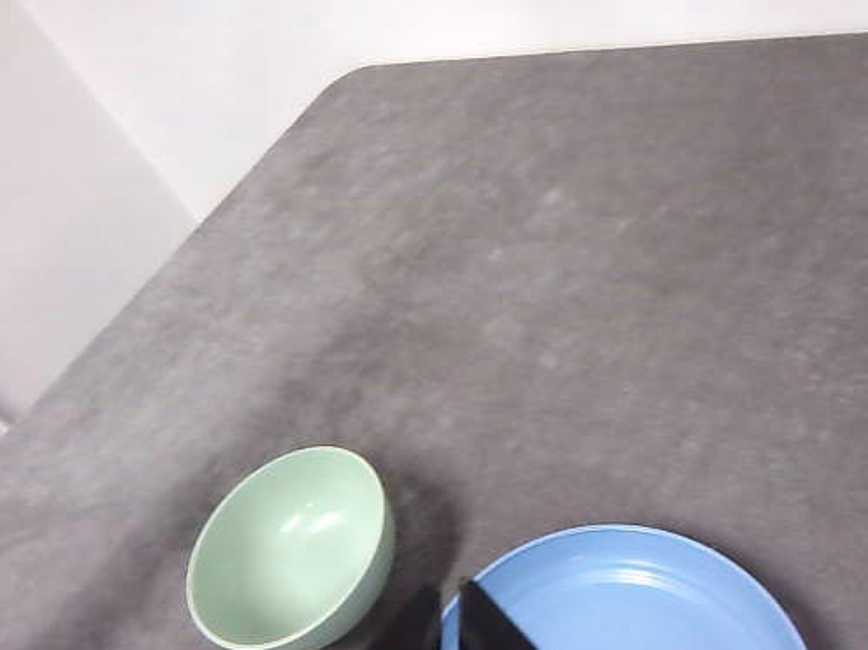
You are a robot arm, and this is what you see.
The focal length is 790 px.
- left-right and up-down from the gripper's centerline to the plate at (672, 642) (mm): right 112, down 176
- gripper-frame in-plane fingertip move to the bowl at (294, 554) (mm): left 102, down 205
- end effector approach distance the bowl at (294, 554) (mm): 358
